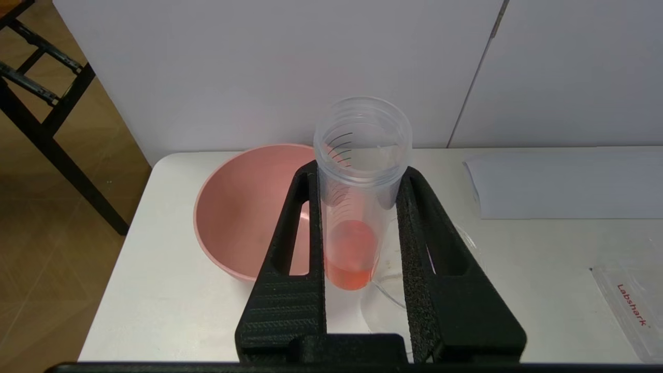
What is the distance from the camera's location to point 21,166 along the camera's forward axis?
1409 millimetres

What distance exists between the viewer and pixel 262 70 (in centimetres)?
35.4

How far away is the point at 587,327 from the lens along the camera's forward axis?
0.307 metres

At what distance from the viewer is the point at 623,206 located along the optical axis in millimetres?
387

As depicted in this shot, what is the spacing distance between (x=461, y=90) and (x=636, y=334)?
0.284 metres

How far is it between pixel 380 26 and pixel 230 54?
15.3 centimetres

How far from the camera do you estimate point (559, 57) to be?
35.4 centimetres

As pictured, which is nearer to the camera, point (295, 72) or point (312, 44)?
point (312, 44)

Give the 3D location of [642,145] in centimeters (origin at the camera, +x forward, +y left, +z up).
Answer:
(46.0, -43.6, 5.3)

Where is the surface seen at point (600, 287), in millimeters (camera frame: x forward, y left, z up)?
(328, -270, -103)

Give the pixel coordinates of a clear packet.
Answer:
[632, 305]

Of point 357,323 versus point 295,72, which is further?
point 295,72

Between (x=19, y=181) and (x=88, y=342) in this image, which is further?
(x=19, y=181)

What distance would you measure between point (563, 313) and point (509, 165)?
0.184 meters

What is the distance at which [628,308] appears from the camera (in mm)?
303

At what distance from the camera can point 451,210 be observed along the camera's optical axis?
0.387m

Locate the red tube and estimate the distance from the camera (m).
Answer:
(352, 248), 0.135 m

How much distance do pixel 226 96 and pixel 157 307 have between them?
0.756 feet

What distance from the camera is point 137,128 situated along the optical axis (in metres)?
0.408
